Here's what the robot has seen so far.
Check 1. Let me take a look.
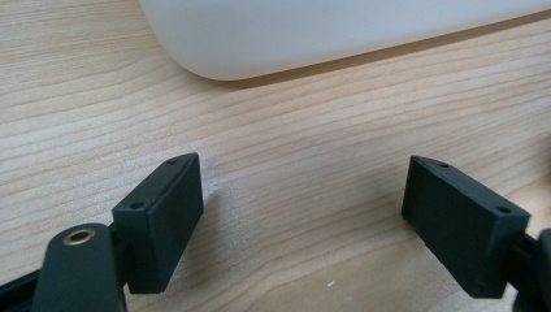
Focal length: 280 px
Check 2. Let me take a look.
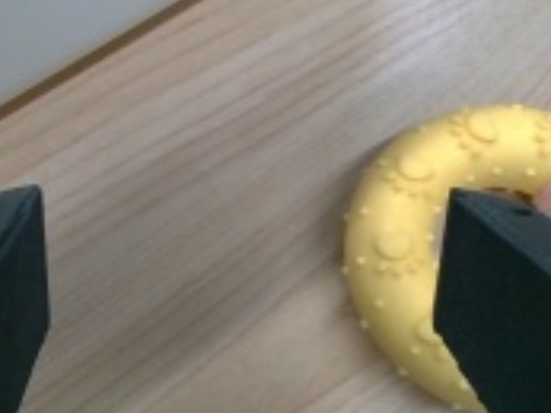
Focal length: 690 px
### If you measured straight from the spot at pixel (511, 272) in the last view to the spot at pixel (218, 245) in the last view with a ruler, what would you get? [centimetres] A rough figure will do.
distance from the spot at pixel (511, 272) in the last view to the spot at pixel (218, 245) in the last view is roughly 9 cm

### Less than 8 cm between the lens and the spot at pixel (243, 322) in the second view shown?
nope

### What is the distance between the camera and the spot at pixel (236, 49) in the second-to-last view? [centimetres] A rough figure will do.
The camera sees the spot at pixel (236, 49) in the second-to-last view at a depth of 11 cm.

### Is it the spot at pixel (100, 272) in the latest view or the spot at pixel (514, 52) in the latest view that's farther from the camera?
Comparing how far the spot at pixel (100, 272) in the latest view and the spot at pixel (514, 52) in the latest view are from the camera, the farther is the spot at pixel (514, 52) in the latest view.

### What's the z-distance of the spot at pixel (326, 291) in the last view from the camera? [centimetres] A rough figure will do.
The spot at pixel (326, 291) in the last view is at a depth of 17 cm.

